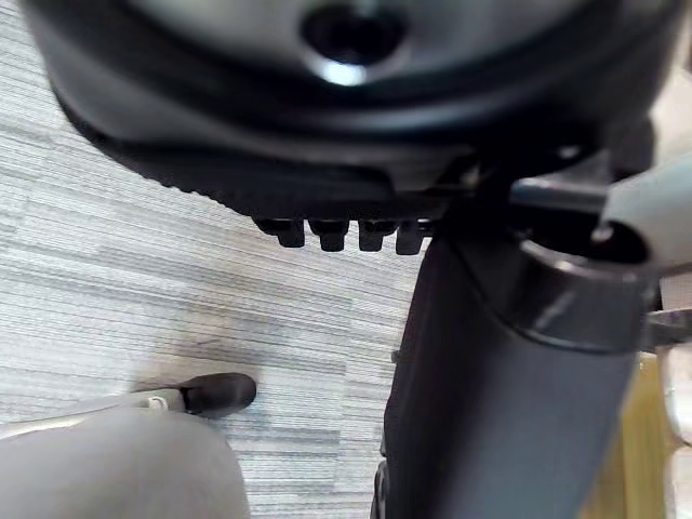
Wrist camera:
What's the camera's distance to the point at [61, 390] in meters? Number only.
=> 0.445
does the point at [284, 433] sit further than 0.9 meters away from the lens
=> No.
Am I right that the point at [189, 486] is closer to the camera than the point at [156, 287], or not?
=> Yes.
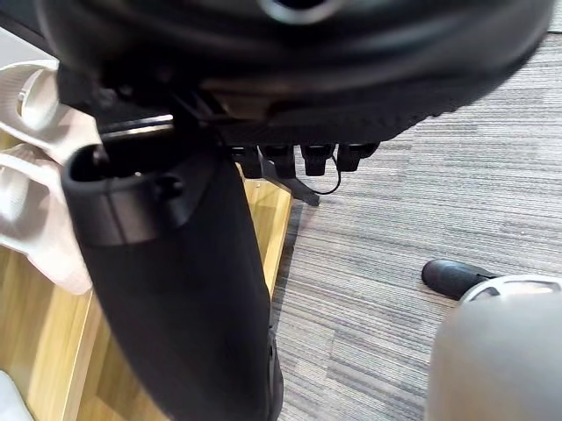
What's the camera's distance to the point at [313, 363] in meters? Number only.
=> 0.587
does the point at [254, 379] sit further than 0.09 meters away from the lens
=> No.
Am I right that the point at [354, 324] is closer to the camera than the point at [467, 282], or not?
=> No.
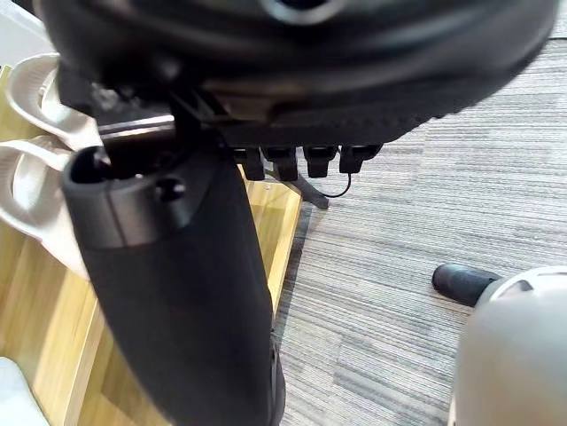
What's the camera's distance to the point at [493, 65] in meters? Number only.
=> 0.045
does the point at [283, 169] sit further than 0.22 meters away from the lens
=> No.
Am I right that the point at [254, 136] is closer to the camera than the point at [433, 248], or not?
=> Yes.
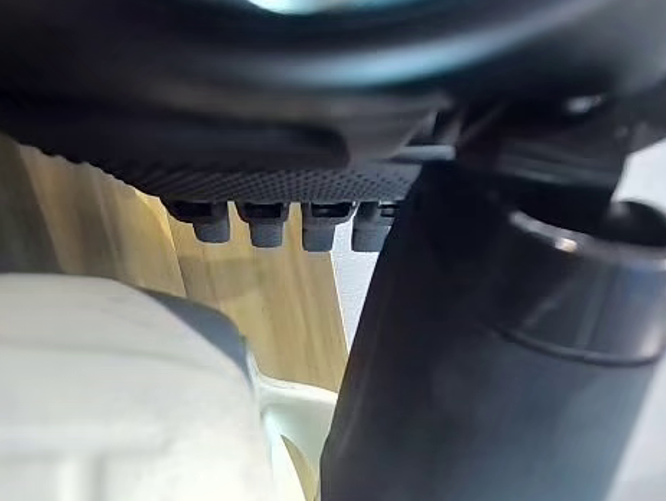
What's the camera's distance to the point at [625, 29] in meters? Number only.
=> 0.044
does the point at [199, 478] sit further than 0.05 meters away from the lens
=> Yes.
